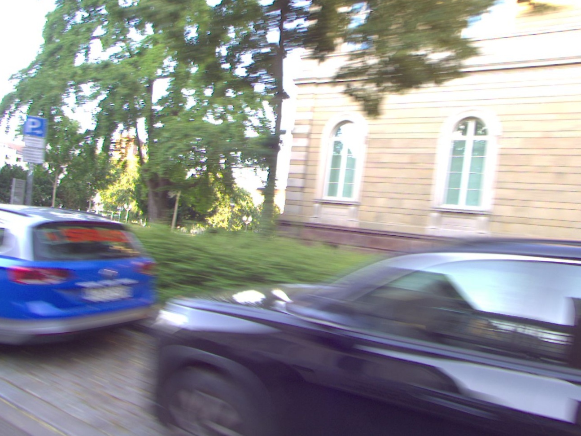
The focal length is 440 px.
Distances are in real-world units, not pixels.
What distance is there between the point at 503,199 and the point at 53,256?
14.9 m

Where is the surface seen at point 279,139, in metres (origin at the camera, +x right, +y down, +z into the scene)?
(-0.17, -1.24, 7.46)

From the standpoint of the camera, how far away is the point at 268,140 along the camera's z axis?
7354 millimetres

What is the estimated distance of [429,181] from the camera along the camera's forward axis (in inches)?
669

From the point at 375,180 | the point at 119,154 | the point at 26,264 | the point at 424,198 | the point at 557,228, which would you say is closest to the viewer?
the point at 26,264

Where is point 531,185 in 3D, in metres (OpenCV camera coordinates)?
(8.32, -1.09, 15.08)

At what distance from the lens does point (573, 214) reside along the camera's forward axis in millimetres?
14301

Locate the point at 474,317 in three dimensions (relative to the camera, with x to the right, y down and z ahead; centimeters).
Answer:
(133, 69, 309)

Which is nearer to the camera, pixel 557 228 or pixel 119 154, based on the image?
pixel 557 228

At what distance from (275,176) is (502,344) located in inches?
200

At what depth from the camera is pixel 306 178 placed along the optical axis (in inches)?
783

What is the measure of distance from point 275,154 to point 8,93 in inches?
473

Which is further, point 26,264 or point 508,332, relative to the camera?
point 26,264

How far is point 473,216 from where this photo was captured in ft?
52.2

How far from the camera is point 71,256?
5331 mm

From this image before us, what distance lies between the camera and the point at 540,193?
1489cm

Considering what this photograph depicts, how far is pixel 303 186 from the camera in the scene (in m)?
19.8

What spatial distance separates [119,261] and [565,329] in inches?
164

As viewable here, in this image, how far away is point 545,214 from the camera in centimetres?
1474

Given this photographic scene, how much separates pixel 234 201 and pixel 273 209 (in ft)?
37.1

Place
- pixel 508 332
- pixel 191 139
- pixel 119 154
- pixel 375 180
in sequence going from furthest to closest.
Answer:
pixel 119 154 → pixel 375 180 → pixel 191 139 → pixel 508 332

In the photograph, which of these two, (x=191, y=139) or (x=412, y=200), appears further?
(x=412, y=200)

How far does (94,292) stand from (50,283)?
422 mm
